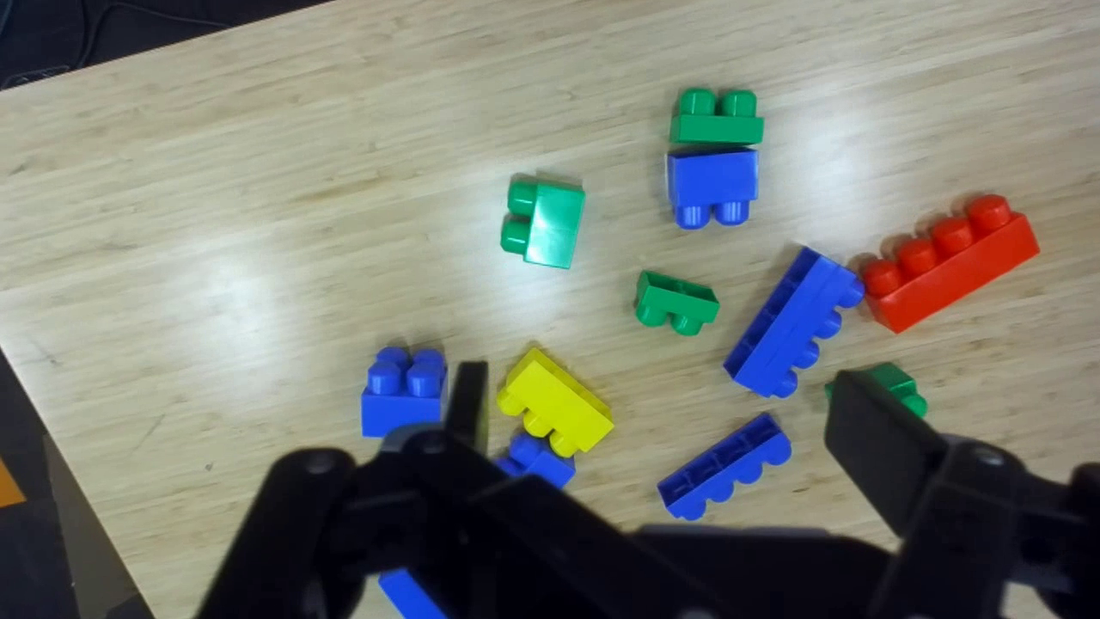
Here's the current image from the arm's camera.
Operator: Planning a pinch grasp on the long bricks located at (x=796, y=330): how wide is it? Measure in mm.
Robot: Around 51 mm.
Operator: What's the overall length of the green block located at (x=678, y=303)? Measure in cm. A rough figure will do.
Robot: Around 7 cm.
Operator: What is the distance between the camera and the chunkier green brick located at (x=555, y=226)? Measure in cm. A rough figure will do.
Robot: Around 49 cm.
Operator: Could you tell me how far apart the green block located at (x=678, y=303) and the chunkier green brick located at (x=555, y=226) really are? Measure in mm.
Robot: Around 119 mm.
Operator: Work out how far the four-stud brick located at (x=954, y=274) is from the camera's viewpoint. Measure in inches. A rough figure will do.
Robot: Around 20 in.
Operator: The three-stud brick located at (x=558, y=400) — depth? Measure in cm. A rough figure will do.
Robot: Around 54 cm.
